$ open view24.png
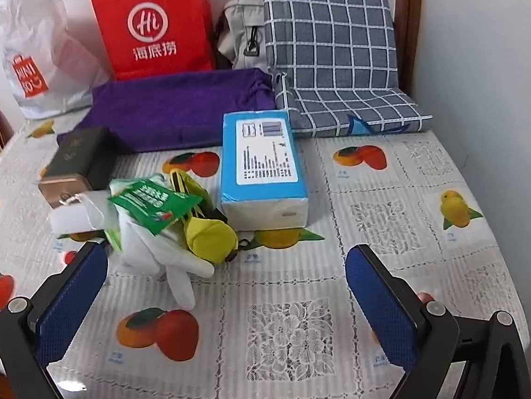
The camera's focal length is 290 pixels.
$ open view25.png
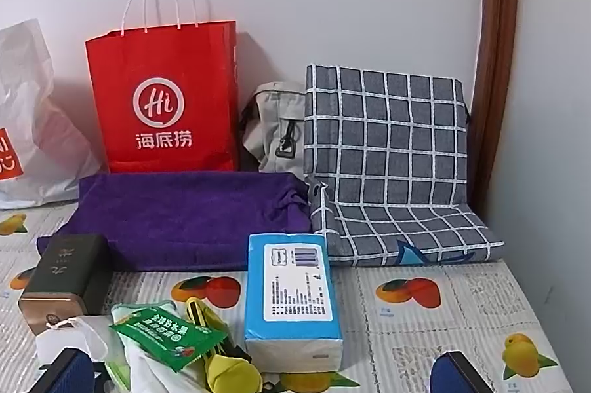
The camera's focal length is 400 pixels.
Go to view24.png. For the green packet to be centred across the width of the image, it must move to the right.
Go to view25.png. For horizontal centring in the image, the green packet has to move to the right.
